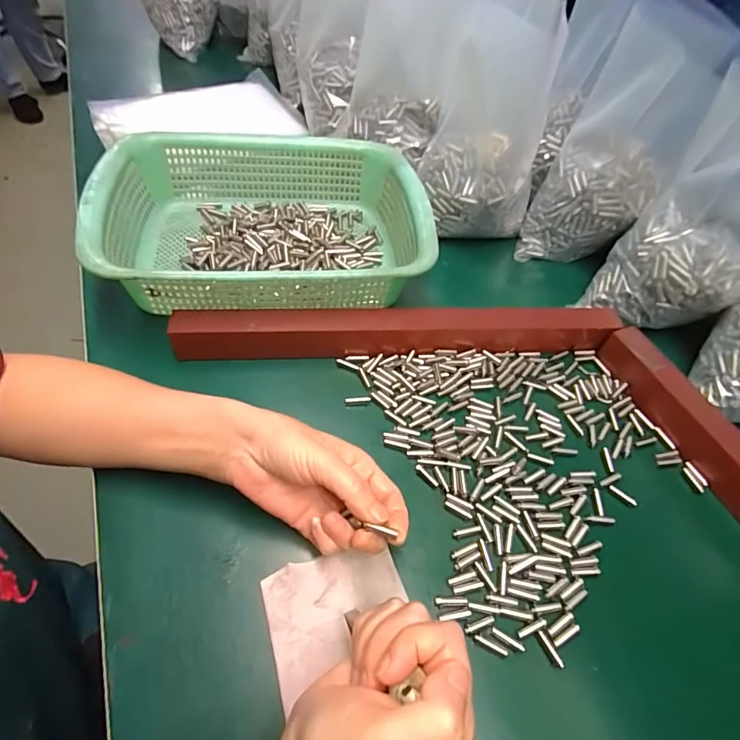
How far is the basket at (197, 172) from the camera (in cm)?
43.4
